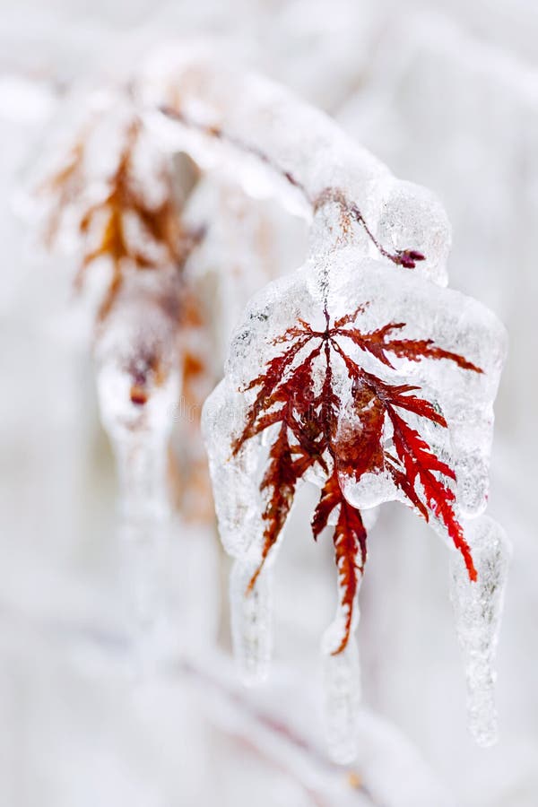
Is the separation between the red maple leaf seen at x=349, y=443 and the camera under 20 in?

Yes.

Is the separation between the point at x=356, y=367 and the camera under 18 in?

Yes.

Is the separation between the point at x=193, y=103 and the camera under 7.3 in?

No.

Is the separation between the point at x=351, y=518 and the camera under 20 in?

Yes.

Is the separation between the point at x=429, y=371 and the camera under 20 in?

Yes.

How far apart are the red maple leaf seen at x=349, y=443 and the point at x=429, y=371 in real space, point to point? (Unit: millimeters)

21 mm.

